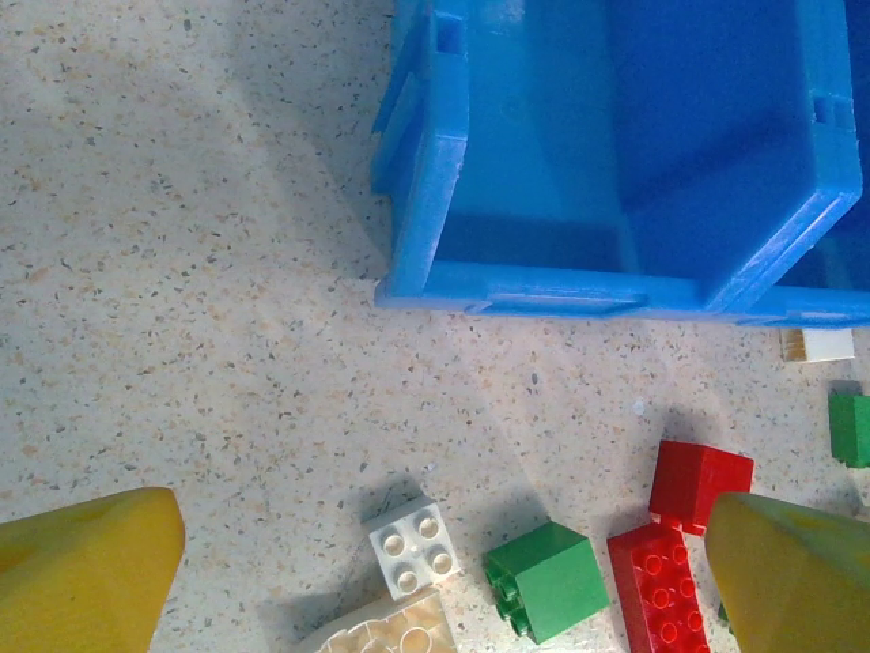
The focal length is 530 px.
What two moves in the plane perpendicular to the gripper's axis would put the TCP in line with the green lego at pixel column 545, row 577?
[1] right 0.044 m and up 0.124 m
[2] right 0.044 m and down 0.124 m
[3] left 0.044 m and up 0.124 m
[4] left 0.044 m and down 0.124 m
[2]
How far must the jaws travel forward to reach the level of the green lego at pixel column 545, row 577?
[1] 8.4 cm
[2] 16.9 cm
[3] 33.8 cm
[1]
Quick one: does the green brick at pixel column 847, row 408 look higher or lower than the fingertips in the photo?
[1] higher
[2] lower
[1]
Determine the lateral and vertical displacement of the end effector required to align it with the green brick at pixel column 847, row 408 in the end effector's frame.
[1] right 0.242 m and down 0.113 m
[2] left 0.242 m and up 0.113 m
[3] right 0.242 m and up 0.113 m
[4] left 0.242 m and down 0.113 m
[1]
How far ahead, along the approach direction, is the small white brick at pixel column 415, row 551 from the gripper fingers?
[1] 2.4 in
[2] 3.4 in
[2]
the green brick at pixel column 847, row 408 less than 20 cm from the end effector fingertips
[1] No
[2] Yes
[1]
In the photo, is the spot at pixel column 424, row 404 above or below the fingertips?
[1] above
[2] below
[1]
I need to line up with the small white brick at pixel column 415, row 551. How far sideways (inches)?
Left 0.4 in
